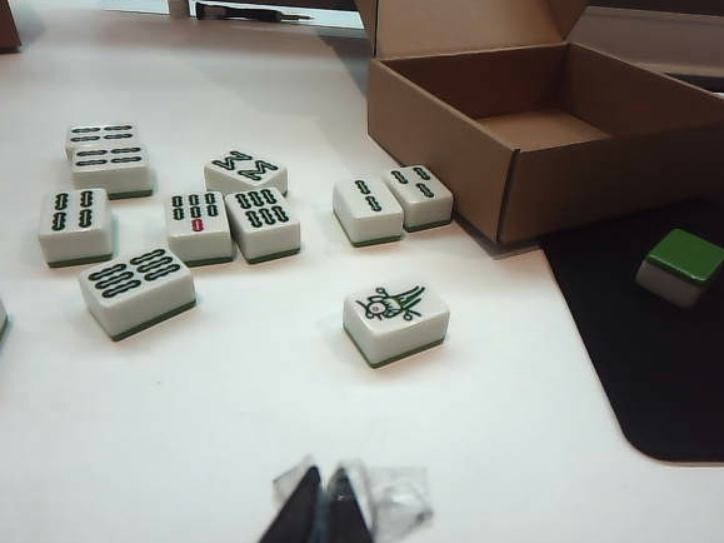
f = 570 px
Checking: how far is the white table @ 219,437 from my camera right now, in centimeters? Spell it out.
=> Twenty-three centimetres
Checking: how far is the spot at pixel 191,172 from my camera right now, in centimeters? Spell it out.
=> Forty centimetres
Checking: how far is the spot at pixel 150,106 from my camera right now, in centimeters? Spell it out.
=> Forty-eight centimetres
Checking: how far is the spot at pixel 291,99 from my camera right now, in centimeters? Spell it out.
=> Fifty-one centimetres
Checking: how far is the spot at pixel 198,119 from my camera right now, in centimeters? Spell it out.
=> Forty-six centimetres
